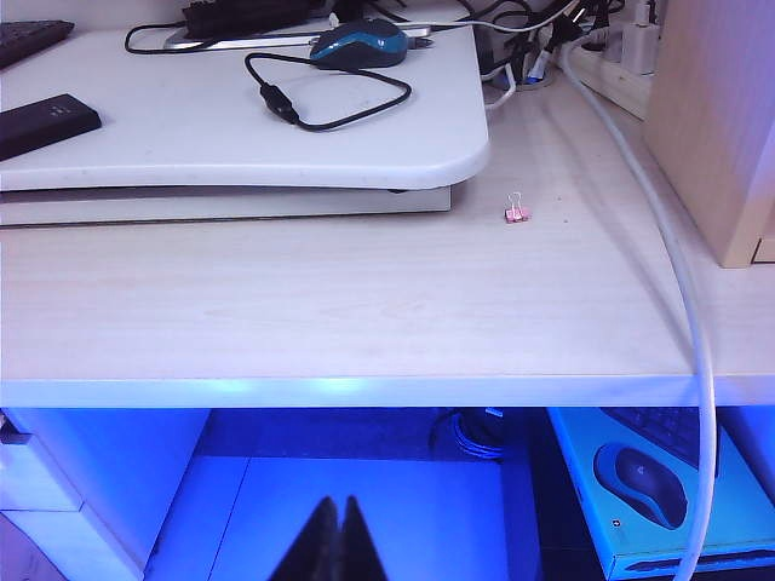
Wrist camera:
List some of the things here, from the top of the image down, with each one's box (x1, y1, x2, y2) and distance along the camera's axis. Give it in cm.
- wooden cabinet: [644, 0, 775, 268]; 36.0 cm
- blue computer mouse: [310, 19, 409, 69]; 51.7 cm
- black keyboard: [0, 21, 74, 69]; 68.0 cm
- white power strip: [539, 28, 654, 120]; 52.5 cm
- white cable: [561, 29, 717, 581]; 28.1 cm
- white raised desk stand: [0, 29, 488, 225]; 43.9 cm
- black cable: [245, 52, 412, 132]; 45.2 cm
- black power bank: [0, 94, 102, 160]; 44.7 cm
- pink binder clip: [505, 192, 530, 224]; 41.3 cm
- black keyboard: [601, 407, 700, 468]; 57.0 cm
- blue keyboard mouse box: [550, 408, 775, 580]; 51.6 cm
- blue computer mouse: [593, 443, 688, 530]; 52.4 cm

